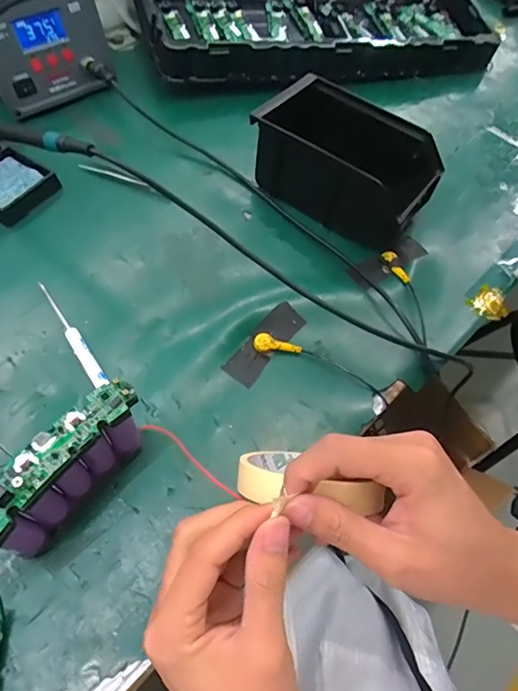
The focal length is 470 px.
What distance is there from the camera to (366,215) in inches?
17.21

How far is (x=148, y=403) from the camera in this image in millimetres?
372

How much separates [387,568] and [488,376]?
3.623 ft

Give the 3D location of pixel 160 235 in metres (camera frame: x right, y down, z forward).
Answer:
(-0.097, -0.108, 0.463)

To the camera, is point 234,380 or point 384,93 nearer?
point 234,380

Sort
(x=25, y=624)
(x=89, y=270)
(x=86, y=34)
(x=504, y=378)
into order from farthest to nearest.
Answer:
(x=504, y=378)
(x=86, y=34)
(x=89, y=270)
(x=25, y=624)

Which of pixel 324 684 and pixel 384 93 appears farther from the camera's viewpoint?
pixel 384 93

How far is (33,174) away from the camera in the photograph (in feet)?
1.55

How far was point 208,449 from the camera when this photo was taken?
361 mm

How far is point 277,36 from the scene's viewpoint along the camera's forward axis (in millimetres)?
600

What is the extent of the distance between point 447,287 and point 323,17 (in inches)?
17.59

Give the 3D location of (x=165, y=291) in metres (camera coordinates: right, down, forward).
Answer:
(-0.085, -0.049, 0.426)

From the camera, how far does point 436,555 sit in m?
0.22

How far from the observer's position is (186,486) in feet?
1.13

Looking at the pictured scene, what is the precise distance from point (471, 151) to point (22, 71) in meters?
0.52

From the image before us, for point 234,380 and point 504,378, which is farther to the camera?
point 504,378

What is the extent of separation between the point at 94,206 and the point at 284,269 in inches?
8.12

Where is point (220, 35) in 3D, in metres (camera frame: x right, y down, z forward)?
(-0.048, -0.384, 0.584)

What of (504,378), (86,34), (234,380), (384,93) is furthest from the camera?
(504,378)

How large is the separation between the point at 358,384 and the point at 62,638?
27.1 cm

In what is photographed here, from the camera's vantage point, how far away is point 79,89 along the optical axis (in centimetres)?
53.7

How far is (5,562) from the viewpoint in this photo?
1.020ft

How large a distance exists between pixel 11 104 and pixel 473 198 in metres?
0.52
